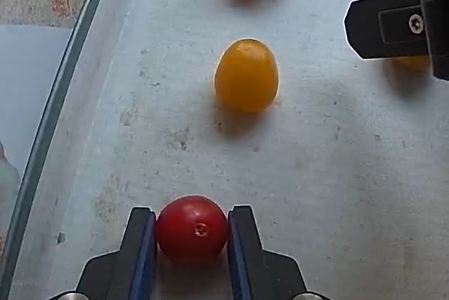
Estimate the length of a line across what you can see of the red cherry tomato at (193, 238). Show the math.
Physical span ≈ 2.0 cm
Endpoints: (185, 196), (199, 267)
Span in the image = √((199 - 185)² + (267 - 196)²) = 72 px
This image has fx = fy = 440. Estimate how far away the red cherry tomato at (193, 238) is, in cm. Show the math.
Depth = focal length × physical span / span in the image = 440 × 2.0 / 72 = 12.2 cm
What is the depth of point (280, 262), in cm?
9.8
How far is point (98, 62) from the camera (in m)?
0.14
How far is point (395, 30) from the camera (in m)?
0.12
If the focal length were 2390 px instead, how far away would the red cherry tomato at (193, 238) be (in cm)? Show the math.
Depth = focal length × physical span / span in the image = 2390 × 2.0 / 72 = 66.4 cm
